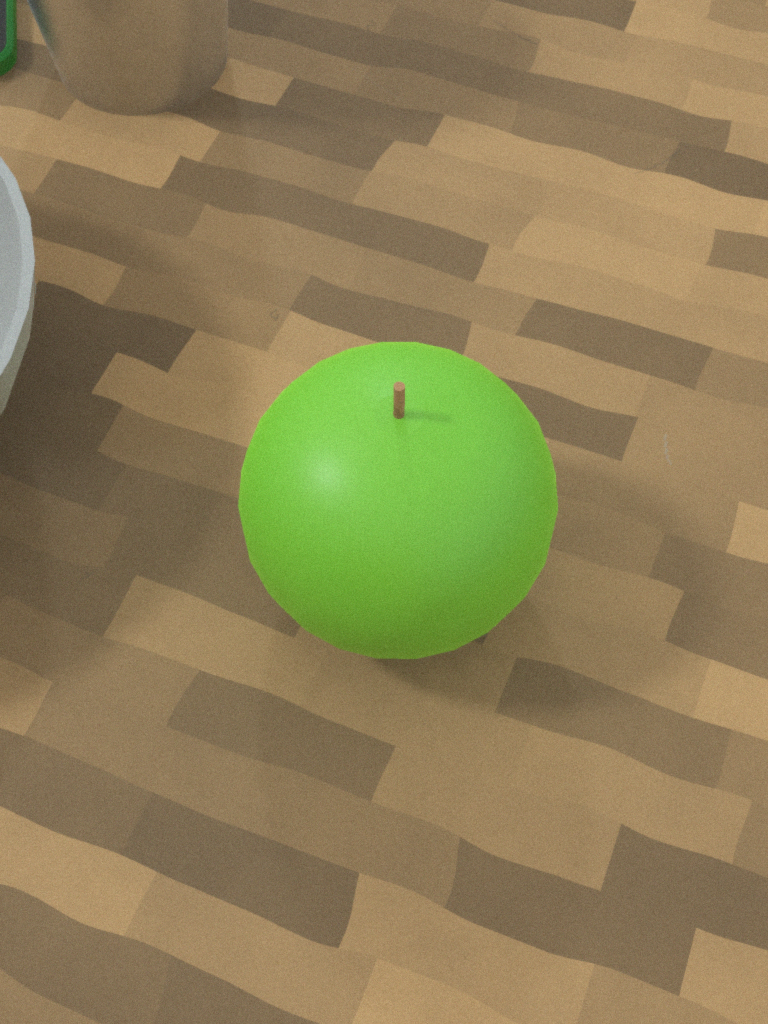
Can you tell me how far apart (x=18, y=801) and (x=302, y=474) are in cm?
10.9

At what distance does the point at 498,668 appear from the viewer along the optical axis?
311 mm

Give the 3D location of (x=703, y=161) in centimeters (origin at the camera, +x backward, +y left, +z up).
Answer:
(-40.8, -10.8, 11.8)

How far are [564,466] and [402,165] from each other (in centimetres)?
13.0

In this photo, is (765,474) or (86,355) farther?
(86,355)

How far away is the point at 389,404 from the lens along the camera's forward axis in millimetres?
267

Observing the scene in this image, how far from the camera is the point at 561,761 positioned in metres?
0.30

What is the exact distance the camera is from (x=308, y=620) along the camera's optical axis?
280mm

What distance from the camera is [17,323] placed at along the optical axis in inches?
11.79

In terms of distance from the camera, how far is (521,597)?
286 mm

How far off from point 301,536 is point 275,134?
20.3 centimetres

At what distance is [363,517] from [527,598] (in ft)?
0.26

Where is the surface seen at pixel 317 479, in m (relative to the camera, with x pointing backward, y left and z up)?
(-0.263, 0.014, 0.007)

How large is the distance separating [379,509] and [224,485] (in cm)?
9.3

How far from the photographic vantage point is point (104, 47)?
0.39 metres

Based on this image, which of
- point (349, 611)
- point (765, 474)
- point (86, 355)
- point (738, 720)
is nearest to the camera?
point (349, 611)

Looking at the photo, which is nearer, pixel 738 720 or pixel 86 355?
pixel 738 720

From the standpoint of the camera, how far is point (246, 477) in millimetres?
282

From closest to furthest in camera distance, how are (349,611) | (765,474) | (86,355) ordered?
(349,611), (765,474), (86,355)

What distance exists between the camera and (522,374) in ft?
1.18

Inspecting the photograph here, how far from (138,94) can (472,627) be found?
23.8 centimetres

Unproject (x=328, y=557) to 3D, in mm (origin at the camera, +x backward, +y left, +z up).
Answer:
(-263, 12, -10)
